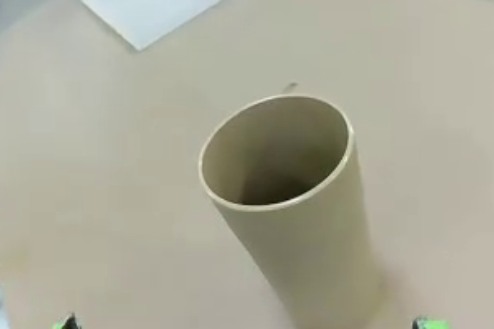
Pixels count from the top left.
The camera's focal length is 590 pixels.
The camera sees the cup at a depth of 286 millimetres.
The width across the cup works out to 75 millimetres.
